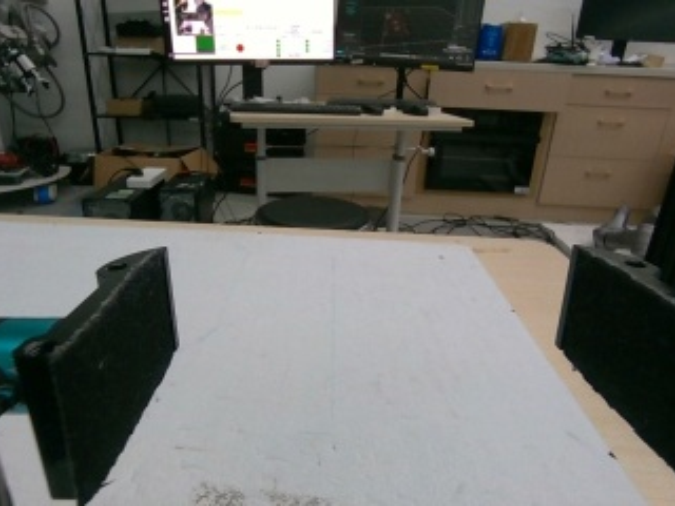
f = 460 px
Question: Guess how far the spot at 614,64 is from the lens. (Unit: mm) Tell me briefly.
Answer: Around 2515 mm.

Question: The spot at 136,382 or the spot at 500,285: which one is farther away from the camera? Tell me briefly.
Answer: The spot at 500,285 sits farther back.

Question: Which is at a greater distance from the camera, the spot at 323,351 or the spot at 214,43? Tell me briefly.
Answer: I'd go with the spot at 214,43.

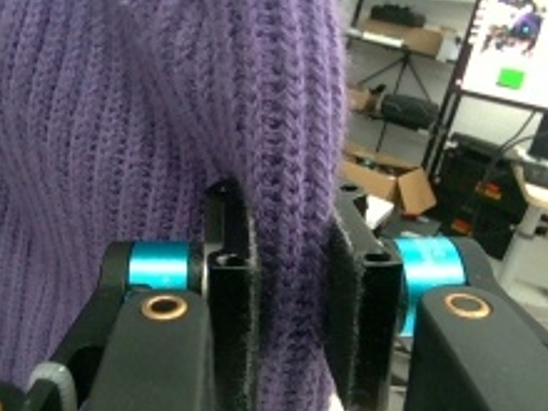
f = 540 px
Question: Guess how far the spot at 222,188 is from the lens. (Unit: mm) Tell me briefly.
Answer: Around 99 mm.

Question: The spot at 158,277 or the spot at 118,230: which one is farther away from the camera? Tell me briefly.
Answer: The spot at 118,230 sits farther back.

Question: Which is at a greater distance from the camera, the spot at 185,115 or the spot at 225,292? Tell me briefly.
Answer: I'd go with the spot at 185,115.

